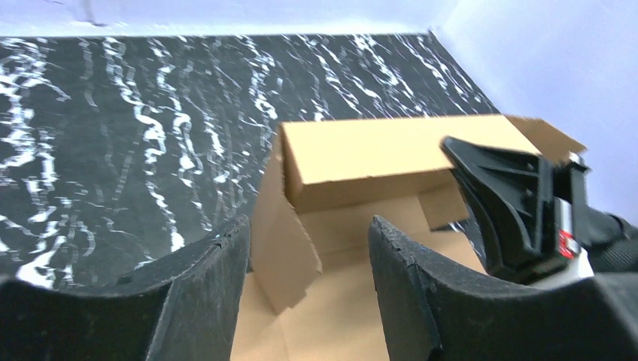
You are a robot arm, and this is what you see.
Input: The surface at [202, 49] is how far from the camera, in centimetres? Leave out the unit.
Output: 54.2
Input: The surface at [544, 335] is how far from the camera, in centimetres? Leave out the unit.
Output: 4.1
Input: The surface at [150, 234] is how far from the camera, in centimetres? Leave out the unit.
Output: 35.7
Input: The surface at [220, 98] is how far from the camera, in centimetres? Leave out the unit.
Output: 49.5
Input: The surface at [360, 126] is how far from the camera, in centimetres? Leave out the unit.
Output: 28.0
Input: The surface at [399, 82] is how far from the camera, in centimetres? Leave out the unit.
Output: 66.9
